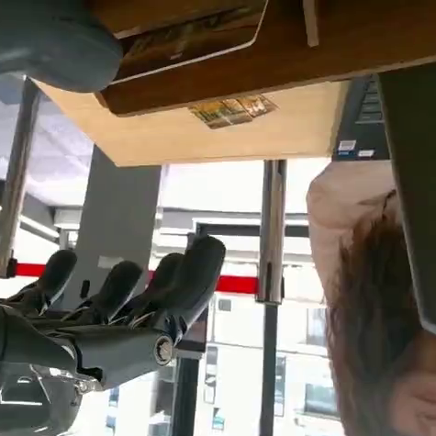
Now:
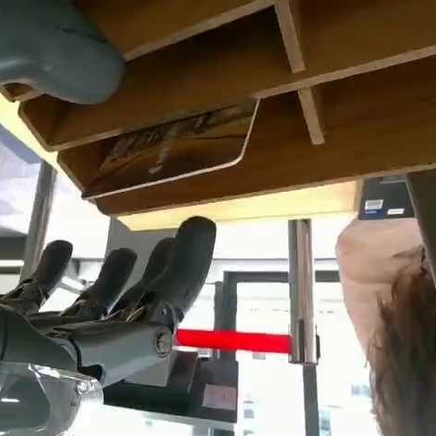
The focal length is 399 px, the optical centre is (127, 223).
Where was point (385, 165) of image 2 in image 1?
[367, 64]
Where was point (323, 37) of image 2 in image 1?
out of view
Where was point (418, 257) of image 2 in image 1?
[380, 205]
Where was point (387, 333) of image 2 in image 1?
[344, 273]
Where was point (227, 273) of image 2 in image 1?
[199, 225]
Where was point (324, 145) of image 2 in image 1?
[319, 47]
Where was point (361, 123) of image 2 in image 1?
[350, 29]
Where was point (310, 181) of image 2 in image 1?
[303, 79]
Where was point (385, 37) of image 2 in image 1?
out of view
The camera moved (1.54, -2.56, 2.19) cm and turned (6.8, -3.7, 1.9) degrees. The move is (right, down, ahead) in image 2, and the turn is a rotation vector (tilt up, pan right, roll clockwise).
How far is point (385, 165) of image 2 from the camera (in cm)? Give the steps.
Same point in image 1: (367, 64)
Lens distortion: small
Corrected for the turn = (367, 64) rotated by (-6.8, 3.7, -1.9) degrees = (388, 103)
Parallax in y = 103 − 165 = -62 px
Pixels from centre = 103 − 223 = -120 px
Depth = (focal length × move down − pixels from centre × move ahead) ÷ parallax = (399 × (-2.56) − (-120) × 2.19) ÷ (-62) = (-1021.44 − (-262.8)) ÷ (-62) = -758.64 ÷ (-62) = 12.2 cm
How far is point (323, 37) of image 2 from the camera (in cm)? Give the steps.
Same point in image 1: out of view, so can't triangulate
Depth ≈ 10.7 cm
